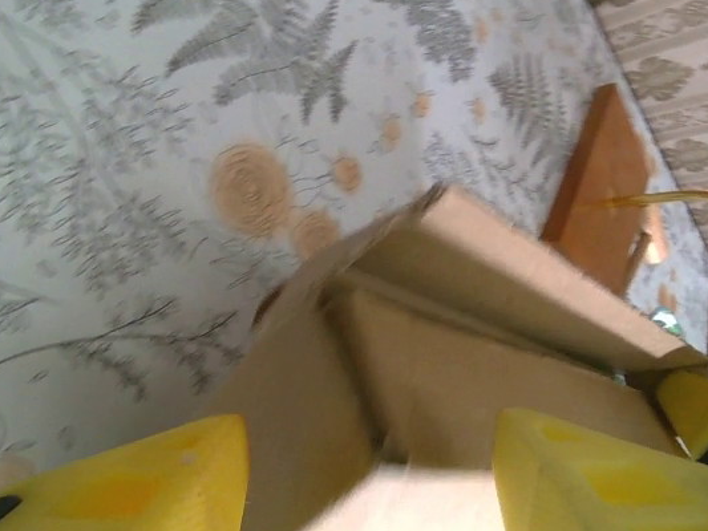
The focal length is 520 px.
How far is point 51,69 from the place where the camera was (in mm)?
168

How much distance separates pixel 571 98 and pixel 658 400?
316 millimetres

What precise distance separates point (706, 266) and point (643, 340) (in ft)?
2.374

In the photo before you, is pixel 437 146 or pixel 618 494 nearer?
pixel 618 494

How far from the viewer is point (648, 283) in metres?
0.579

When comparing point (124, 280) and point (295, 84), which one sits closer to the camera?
point (124, 280)

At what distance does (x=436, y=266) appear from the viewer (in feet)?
0.408

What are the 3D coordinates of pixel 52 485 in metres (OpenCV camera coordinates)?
(-0.039, 0.029, 0.069)

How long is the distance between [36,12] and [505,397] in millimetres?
188

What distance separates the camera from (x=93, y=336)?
17.6 centimetres

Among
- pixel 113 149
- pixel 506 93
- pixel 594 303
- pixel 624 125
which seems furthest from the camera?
pixel 624 125

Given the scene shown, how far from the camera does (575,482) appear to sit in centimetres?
6.6

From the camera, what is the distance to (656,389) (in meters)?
0.227

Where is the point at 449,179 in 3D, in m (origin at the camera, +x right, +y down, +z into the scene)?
(0.060, -0.054, 0.321)

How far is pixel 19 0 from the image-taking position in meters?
0.162

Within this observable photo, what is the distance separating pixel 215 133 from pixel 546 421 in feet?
0.564

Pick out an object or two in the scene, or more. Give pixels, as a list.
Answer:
- box [464, 353]

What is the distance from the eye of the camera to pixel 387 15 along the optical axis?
0.285 meters
